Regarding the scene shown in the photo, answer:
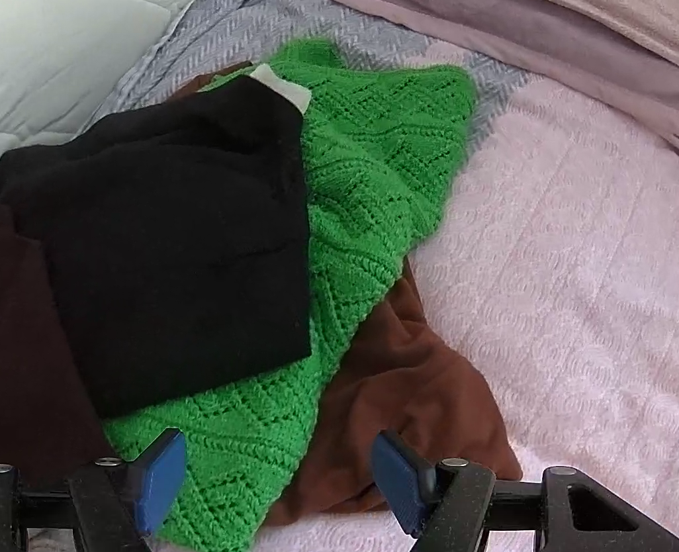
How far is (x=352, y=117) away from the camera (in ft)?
1.259

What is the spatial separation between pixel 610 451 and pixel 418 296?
170 mm

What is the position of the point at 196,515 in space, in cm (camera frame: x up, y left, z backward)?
(-12.5, 7.3, -22.8)

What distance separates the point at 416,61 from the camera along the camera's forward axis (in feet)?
1.402

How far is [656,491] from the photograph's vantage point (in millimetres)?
257

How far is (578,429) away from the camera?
0.931 ft

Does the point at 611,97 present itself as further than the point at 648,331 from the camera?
Yes

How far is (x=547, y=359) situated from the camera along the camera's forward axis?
0.306 meters

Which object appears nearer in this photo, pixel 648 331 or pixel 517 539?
pixel 517 539

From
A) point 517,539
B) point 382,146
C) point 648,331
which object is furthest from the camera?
point 382,146

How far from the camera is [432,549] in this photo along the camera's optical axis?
0.209 ft

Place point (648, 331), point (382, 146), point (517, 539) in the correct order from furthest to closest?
point (382, 146)
point (648, 331)
point (517, 539)

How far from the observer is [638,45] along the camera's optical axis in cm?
35.5

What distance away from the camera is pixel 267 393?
0.857ft

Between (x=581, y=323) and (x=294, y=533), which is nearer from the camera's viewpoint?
(x=294, y=533)

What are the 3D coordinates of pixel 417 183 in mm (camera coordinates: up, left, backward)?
(68, -58, -354)

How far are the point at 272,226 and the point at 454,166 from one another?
15.8cm

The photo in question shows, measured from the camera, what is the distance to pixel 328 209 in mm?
326

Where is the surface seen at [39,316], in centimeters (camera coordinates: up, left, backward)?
(-2.2, 18.2, -26.0)

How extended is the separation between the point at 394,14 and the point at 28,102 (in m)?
0.374

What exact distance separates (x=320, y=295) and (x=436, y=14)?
1.097 feet

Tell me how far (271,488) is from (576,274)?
25.4cm

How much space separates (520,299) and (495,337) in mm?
34
